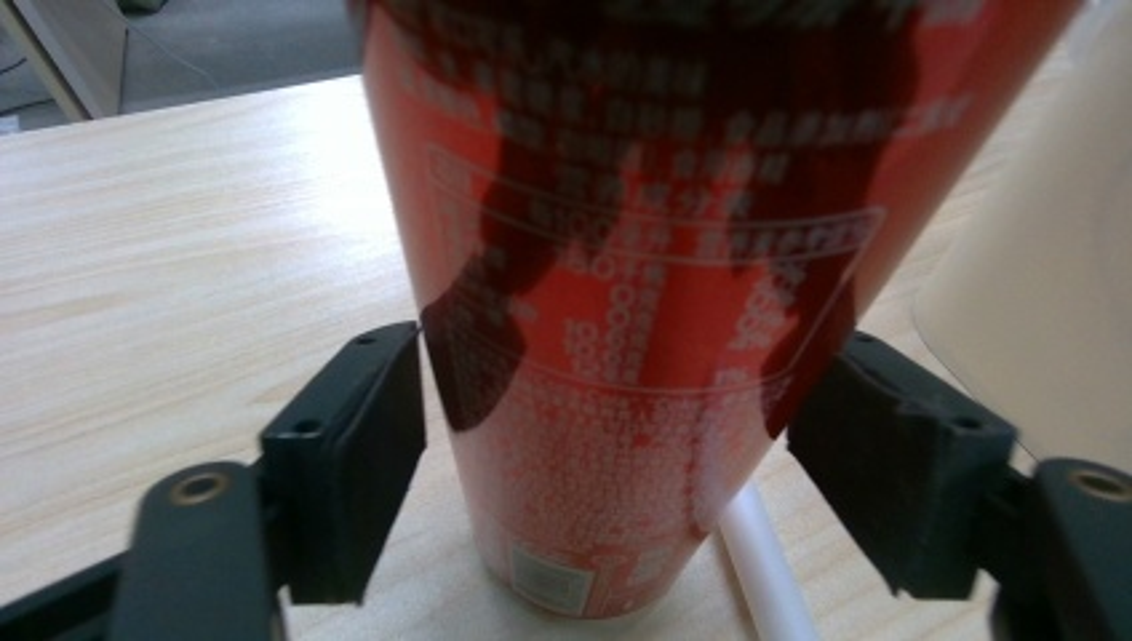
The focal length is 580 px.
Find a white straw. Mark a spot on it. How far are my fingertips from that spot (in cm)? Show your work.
Where the fingertips would meet: pixel (615, 359), depth ≈ 11.4 cm
White straw: pixel (772, 594), depth ≈ 13.5 cm
Ahead = object depth - fingertip depth = 13.5 - 11.4 = 2.1 cm
Right of the fingertips ≈ 3.9 cm
Down from the fingertips ≈ 5.7 cm
Straight-line distance = √(ahead² + right² + down²) = √(2.1² + 3.9² + 5.7²) = 7.2 cm
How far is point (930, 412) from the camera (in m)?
0.066
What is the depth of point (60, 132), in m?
0.235
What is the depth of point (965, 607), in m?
0.136
